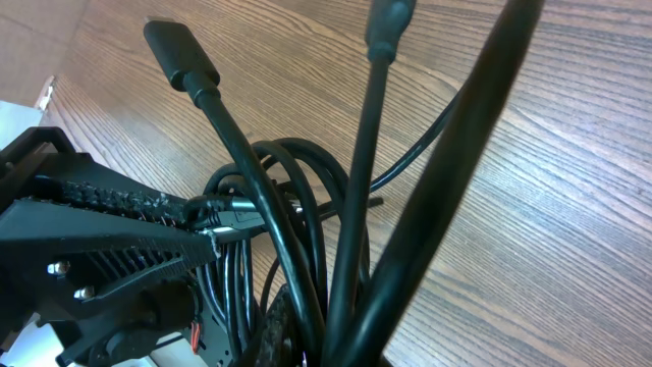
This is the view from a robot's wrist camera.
Between the surface at 613,50 and the surface at 276,116, the greater distance from the camera belongs to the surface at 276,116.
Measured point to point, the surface at 296,54 and the surface at 457,53 are 19.3 cm apart.
Of the surface at 603,72 and the surface at 457,53, the one in front from the camera's view is the surface at 603,72.
Seen from the camera, the surface at 146,173 lies at a depth of 52.6 cm.
Between the surface at 550,271 and the surface at 296,54, the one that comes first in depth is the surface at 550,271.
The vector from the surface at 613,50 to the surface at 550,271 has a length of 19.8 cm.
